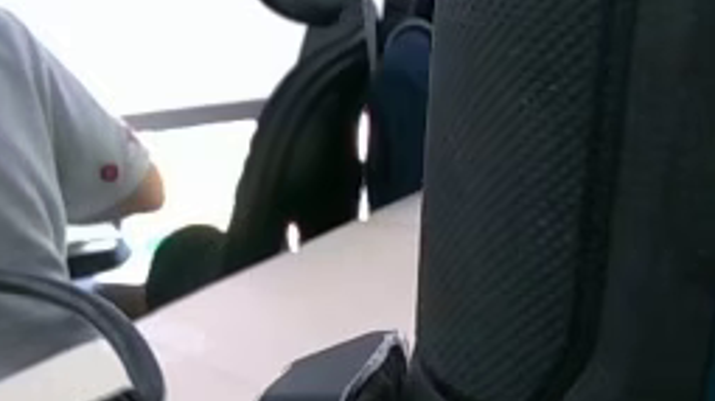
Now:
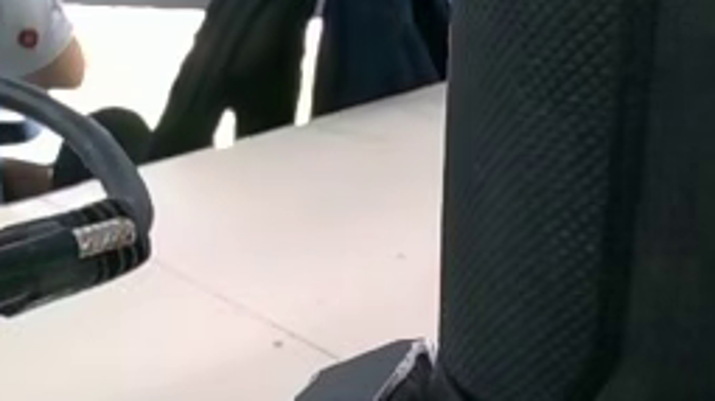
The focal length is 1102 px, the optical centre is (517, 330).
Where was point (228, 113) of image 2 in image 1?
[289, 221]
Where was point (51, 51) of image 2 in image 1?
[131, 181]
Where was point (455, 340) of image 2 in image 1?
on the gripper
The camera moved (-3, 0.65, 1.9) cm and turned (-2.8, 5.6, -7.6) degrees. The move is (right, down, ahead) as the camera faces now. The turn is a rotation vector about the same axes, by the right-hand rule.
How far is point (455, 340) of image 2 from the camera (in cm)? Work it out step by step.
Same point in image 1: it moves with the camera, so can't triangulate
Depth ≈ 7.7 cm
